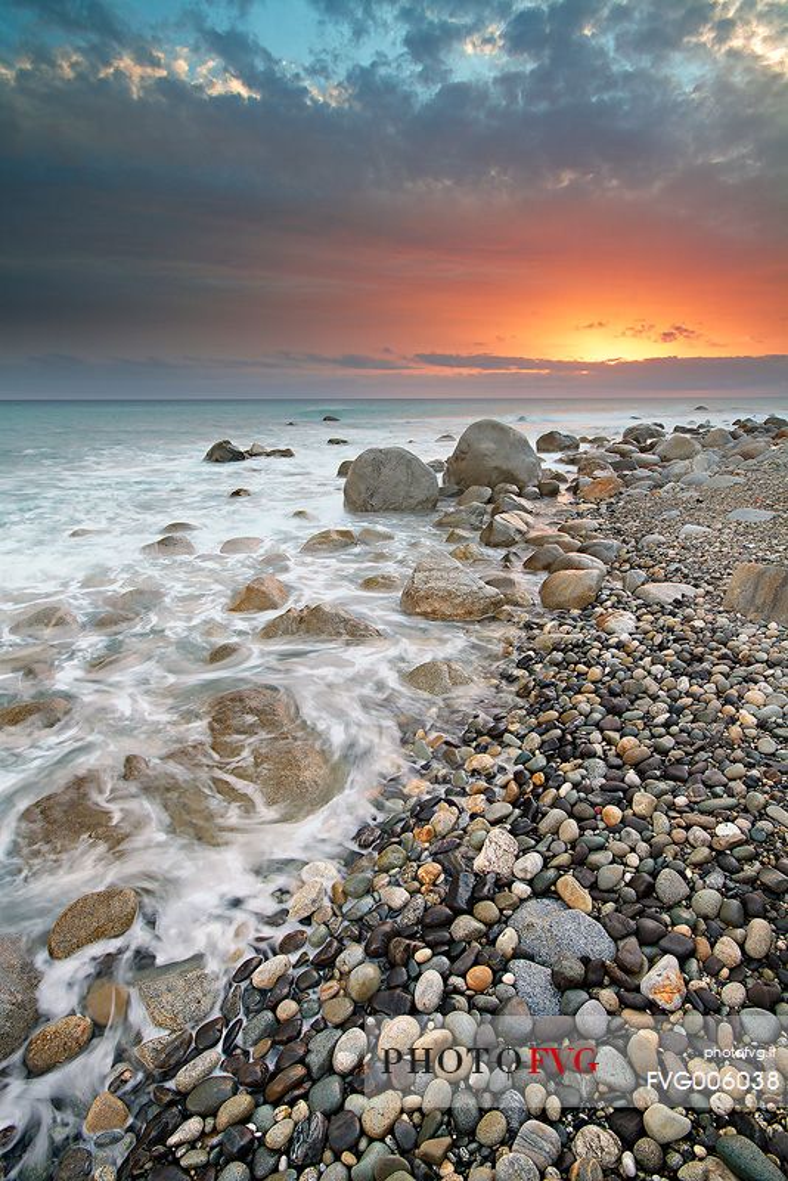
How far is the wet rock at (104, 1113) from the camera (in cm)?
181.2
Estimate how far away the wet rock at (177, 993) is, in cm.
217.0
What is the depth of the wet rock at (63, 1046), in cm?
201.2
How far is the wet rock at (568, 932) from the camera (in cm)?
211.7
